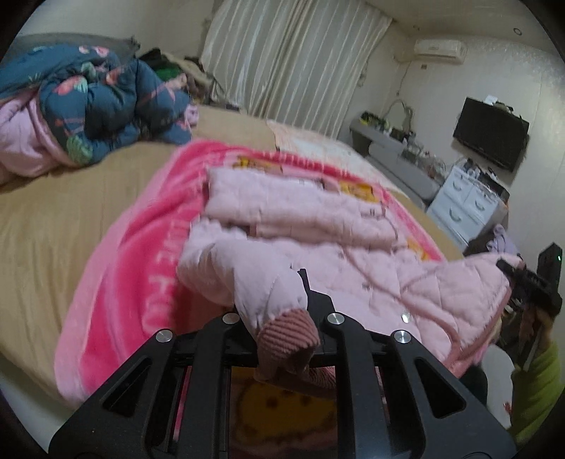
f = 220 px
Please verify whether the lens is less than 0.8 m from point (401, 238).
Yes.
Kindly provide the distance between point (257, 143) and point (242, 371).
approx 0.982 m
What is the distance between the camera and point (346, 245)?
Maybe 0.455 m.
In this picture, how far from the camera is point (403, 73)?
Roughly 2.285 m from the viewpoint.
